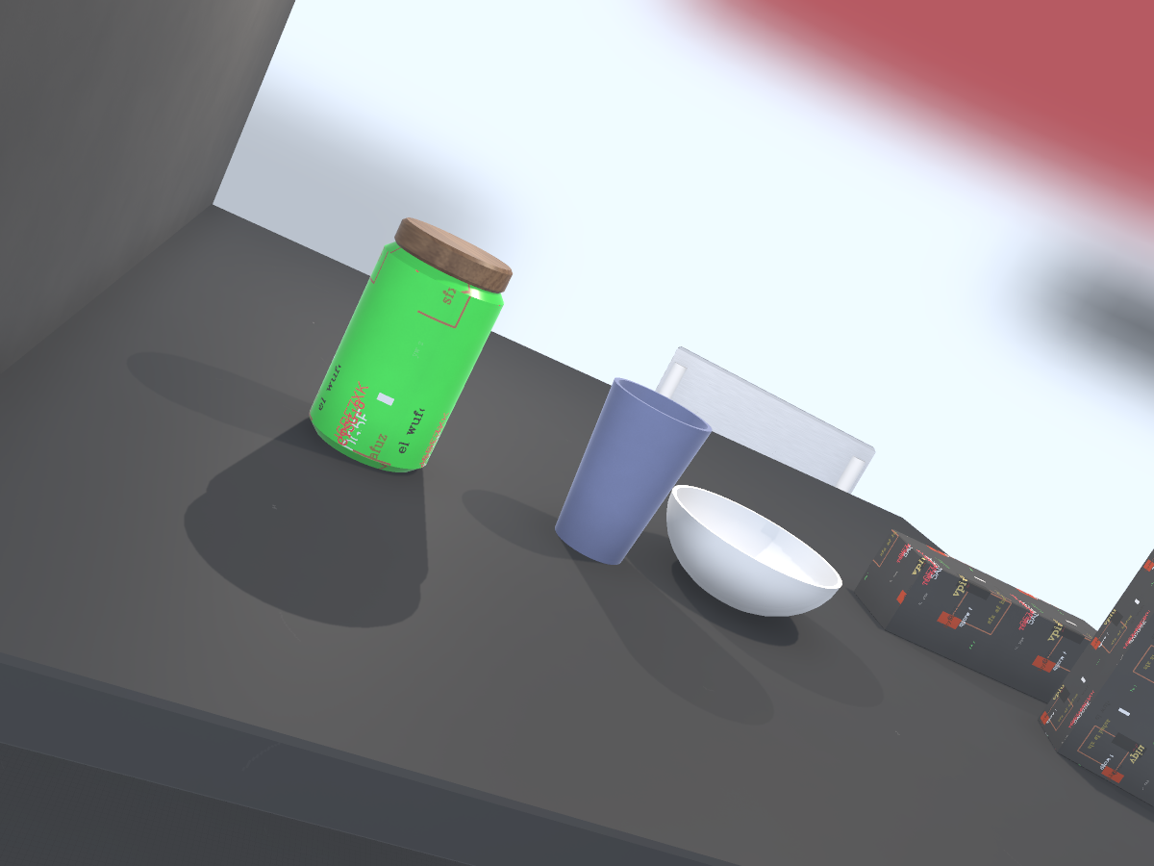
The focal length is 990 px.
Query: Estimate the camera's range to the box at pixel (971, 617). [centimeters]
Result: The depth of the box at pixel (971, 617) is 79.4 centimetres.
Query: Where along the depth axis is the spot at pixel (357, 281), counting from the camera in centimeters?
Result: The camera sees the spot at pixel (357, 281) at a depth of 107.7 centimetres.
Query: Could you check if the cup at pixel (628, 470) is closer to the camera than 20 centimetres? Reply YES or NO.
Result: NO
